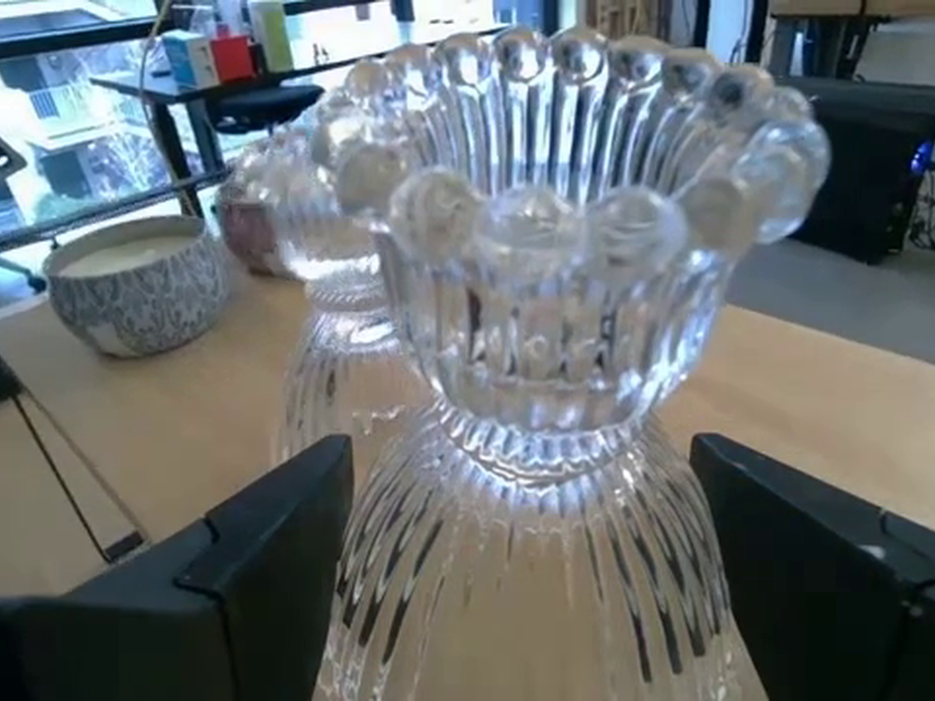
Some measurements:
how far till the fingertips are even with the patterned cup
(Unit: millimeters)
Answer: Still 118mm.
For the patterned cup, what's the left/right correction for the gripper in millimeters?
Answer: Just about 131mm left.
